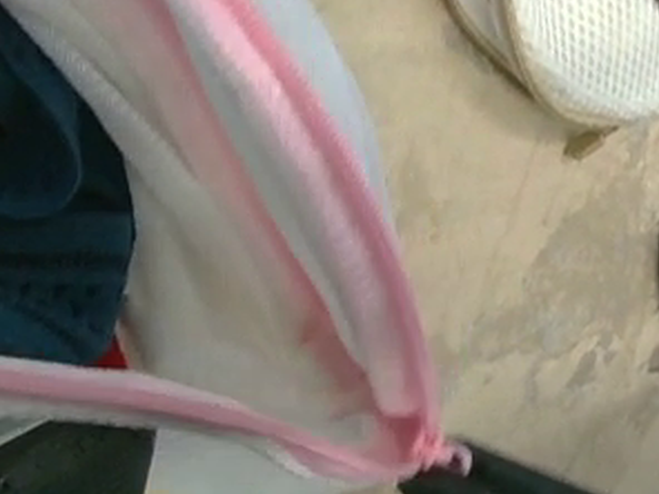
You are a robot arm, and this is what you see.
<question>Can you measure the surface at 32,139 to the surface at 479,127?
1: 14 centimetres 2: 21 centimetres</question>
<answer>2: 21 centimetres</answer>
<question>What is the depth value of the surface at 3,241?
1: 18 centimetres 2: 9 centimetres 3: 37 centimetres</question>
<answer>1: 18 centimetres</answer>
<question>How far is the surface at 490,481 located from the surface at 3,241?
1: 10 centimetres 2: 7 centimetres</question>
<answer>1: 10 centimetres</answer>
